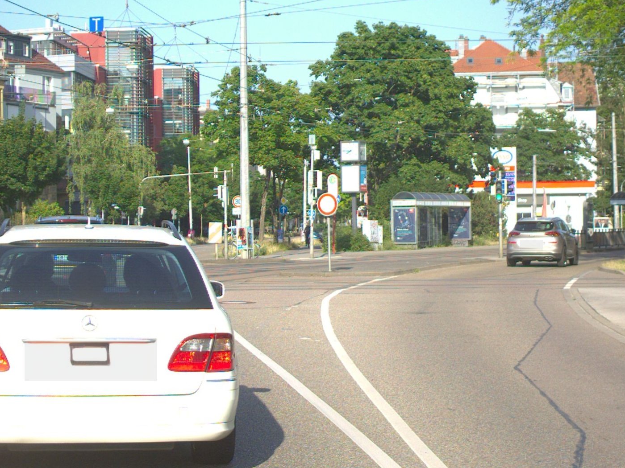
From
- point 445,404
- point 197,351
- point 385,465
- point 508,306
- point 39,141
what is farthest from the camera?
point 39,141

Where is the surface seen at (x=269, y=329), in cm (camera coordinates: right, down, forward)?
(-58, 130, 2081)

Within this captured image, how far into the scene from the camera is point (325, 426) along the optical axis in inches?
449

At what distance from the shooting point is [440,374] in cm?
1532

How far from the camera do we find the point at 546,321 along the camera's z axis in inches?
897

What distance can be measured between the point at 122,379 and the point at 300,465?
192 cm

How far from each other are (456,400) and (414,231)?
65.7 meters

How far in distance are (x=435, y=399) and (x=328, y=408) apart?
3.91 feet

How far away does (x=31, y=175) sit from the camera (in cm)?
7858

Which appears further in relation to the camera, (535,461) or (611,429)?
(611,429)

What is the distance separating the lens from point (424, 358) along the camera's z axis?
16.8 m

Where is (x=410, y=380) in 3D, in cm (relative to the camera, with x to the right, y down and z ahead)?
(95, 140, 1474)

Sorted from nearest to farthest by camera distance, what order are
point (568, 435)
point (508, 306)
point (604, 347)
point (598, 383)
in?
1. point (568, 435)
2. point (598, 383)
3. point (604, 347)
4. point (508, 306)

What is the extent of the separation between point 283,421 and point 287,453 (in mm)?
1615

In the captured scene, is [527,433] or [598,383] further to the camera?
[598,383]

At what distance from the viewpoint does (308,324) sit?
2180 centimetres

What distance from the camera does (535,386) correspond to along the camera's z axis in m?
14.3

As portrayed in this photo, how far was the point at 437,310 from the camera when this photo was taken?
25368 millimetres

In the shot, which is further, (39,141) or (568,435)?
(39,141)

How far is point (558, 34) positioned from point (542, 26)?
4.60 feet

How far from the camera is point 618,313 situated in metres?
24.1

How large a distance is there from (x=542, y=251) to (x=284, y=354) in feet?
107

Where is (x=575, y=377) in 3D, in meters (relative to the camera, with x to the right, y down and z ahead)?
(2.59, 1.41, 15.17)
